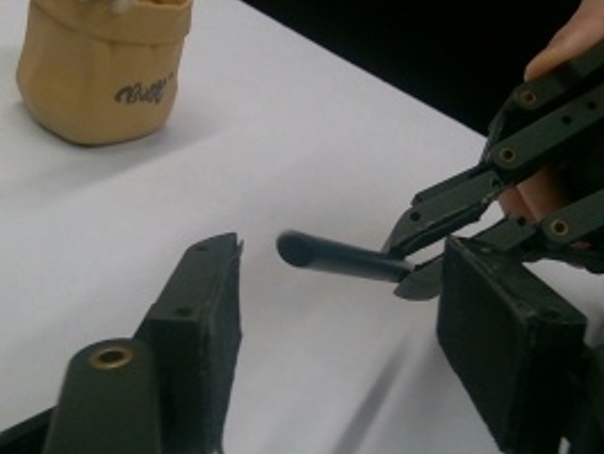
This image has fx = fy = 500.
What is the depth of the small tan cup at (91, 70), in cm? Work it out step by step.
Actual size ≈ 8.2 cm
Edges: (17, 70), (178, 70)
Size in the image = 178 - 17 = 161 px
Distance = focal length * actual size / size in the image = 500 * 8.2 / 161 = 25.5 cm
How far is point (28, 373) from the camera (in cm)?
16.9
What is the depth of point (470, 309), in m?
0.093
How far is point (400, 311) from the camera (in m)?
0.260
